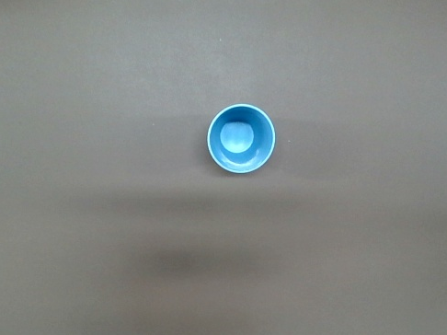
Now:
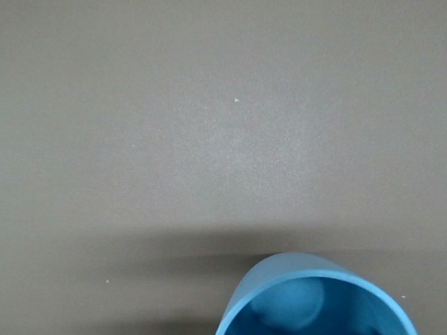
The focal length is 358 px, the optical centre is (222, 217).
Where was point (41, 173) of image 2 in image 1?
[120, 57]
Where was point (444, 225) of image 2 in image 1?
[310, 98]
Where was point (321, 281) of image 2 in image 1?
[253, 121]
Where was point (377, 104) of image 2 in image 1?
[284, 36]
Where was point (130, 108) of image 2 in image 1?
[167, 27]
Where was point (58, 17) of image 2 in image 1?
out of view
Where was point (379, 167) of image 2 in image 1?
[283, 67]
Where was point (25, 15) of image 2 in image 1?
out of view
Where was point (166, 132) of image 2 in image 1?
[184, 42]
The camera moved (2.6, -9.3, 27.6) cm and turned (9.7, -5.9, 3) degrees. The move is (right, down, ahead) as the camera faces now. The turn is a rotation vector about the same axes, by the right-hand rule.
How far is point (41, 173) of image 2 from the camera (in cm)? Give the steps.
Match in image 1: (120, 57)
Lens distortion: small
With the camera's turn undone = (120, 57) rotated by (-9.7, 5.9, -3) degrees = (157, 132)
Shift in x = 157 − 41 = 116 px
Pixels from centre = 157 − 222 = -65 px
Depth = (focal length × move right − pixels from centre × move ahead) ÷ shift = (358 × 2.6 − (-65) × 27.6) ÷ 116 = (930.8 − (-1794)) ÷ 116 = 2724.8 ÷ 116 = 23.5 cm
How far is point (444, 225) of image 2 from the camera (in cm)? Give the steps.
Match in image 1: (310, 98)
Lens distortion: small
With the camera's turn undone = (310, 98) rotated by (-9.7, 5.9, -3) degrees = (341, 155)
Shift in x = 341 − 444 = -103 px
Pixels from centre = 341 − 222 = 119 px
Depth = (focal length × move right − pixels from centre × move ahead) ÷ shift = (358 × 2.6 − 119 × 27.6) ÷ (-103) = (930.8 − 3284.4) ÷ (-103) = -2353.6 ÷ (-103) = 22.9 cm
